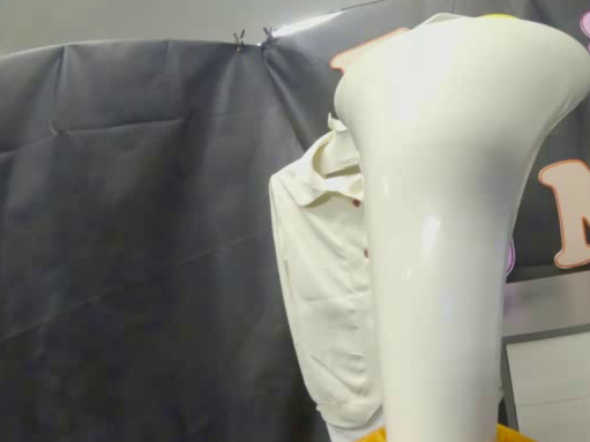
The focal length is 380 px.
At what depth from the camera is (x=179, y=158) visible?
0.937 meters

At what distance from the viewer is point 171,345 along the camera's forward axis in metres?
0.758

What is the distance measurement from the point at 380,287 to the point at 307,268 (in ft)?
1.945

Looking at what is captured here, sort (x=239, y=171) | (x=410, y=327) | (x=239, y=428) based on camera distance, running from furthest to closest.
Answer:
(x=239, y=171) > (x=239, y=428) > (x=410, y=327)

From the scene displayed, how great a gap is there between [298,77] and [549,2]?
845 mm

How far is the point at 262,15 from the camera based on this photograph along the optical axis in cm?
133.2

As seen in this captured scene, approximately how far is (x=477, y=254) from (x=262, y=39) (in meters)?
1.511

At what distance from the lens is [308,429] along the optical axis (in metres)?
0.822

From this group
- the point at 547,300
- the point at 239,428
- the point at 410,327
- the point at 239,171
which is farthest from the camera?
the point at 239,171

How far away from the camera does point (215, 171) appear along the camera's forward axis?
38.82 inches

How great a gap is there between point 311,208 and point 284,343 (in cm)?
41.6

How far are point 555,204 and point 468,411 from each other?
87.1 centimetres

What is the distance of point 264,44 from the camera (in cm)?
132.5

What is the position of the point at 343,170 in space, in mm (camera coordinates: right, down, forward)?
(85, -107, 693)

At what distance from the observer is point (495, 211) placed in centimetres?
8.3

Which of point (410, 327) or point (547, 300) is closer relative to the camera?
point (410, 327)

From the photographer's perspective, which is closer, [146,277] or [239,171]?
[146,277]

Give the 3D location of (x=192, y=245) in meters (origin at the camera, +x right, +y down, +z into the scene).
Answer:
(-0.248, 0.055, 0.879)

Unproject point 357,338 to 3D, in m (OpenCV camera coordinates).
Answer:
(0.101, 0.234, 0.627)

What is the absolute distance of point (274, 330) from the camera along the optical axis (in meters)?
0.897

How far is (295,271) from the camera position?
0.700 m

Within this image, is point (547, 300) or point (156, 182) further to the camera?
point (156, 182)

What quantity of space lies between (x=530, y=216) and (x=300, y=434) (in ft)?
2.777
